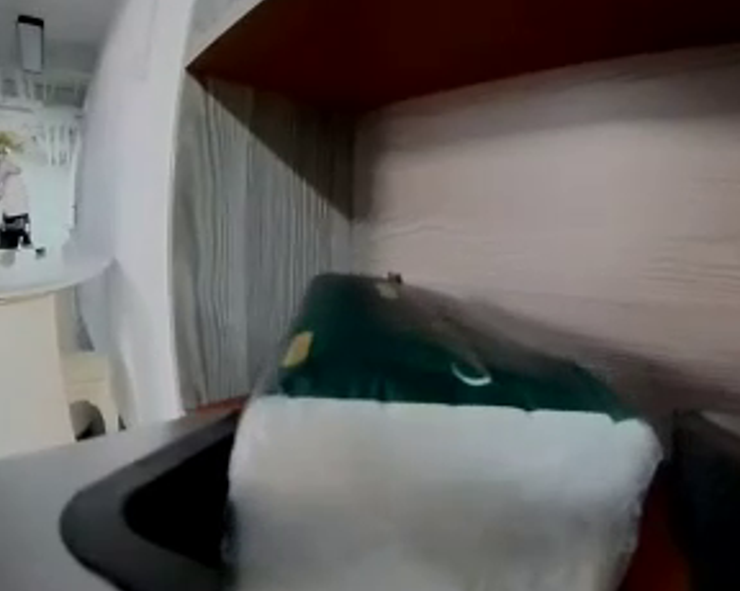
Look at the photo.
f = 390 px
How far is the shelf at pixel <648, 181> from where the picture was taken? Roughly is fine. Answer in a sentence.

The camera is 142 millimeters from the shelf at pixel <648, 181>.

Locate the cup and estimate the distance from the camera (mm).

I can't see the cup here.

